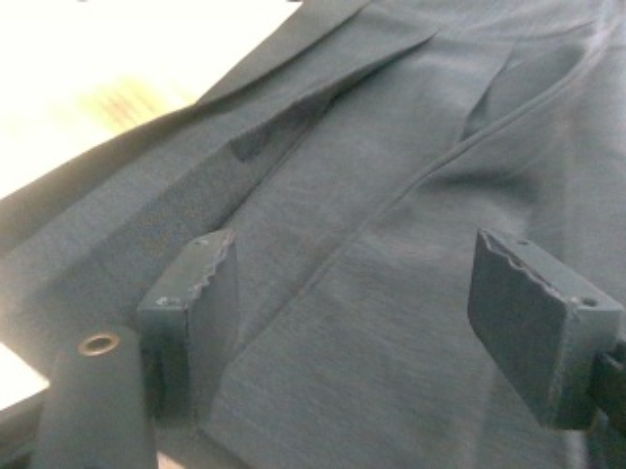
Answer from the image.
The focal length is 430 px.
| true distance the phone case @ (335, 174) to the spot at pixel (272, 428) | not in frame |
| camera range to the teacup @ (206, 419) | not in this picture |
